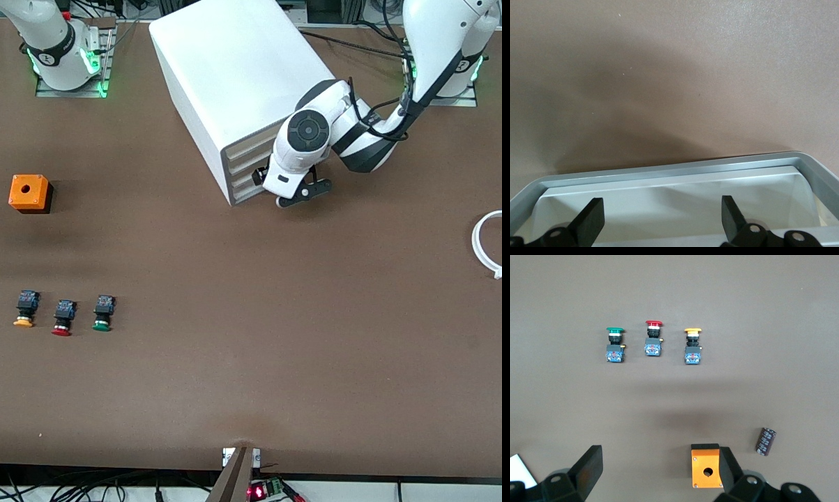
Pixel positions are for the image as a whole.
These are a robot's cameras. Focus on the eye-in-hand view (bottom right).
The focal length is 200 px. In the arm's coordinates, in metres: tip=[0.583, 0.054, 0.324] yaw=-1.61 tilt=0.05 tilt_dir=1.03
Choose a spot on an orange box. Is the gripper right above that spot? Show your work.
Orange box: at (706, 466)
Spot straight below the gripper: (675, 391)
Gap right in the picture ≈ 0.068 m
Gap up in the picture ≈ -0.161 m
Picture right, in the arm's axes = (cos(yaw), sin(yaw)) = (cos(-1.61), sin(-1.61)) = (-0.039, -0.999)
Picture up, in the arm's axes = (-sin(yaw), cos(yaw)) = (0.999, -0.039)
Move = gap right × picture right + gap up × picture up = 0.068 × (-0.039, -0.999) + (-0.161) × (0.999, -0.039) = (-0.163, -0.062) m
New position = tip + move = (0.583, 0.054) + (-0.163, -0.062) = (0.420, -0.008) m
Distance to move = √((-0.163)² + (-0.062)²) = 0.174 m
Lined up (within 0.02 m)? 0.174 ≥ 0.02, so no
